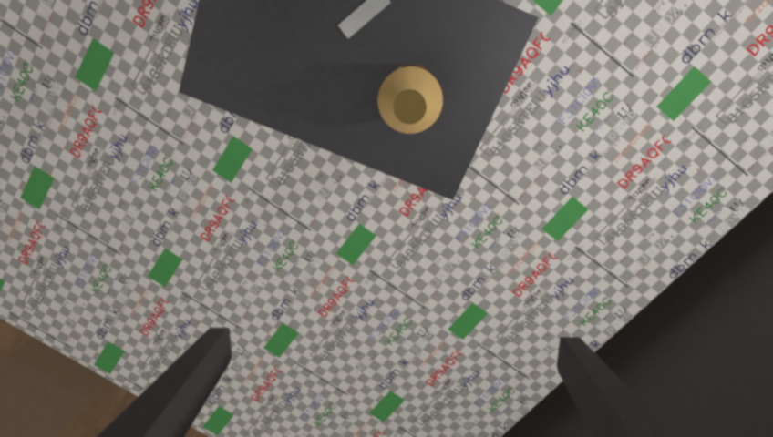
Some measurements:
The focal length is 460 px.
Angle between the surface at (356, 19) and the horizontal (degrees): 0 deg
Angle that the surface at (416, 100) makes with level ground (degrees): 1 deg
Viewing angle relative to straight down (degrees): 20 deg
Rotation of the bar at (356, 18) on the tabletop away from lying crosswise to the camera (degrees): 38 deg
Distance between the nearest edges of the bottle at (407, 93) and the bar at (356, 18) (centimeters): 7 centimetres
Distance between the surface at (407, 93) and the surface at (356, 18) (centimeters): 21 centimetres
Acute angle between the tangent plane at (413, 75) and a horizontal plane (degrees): 63 deg
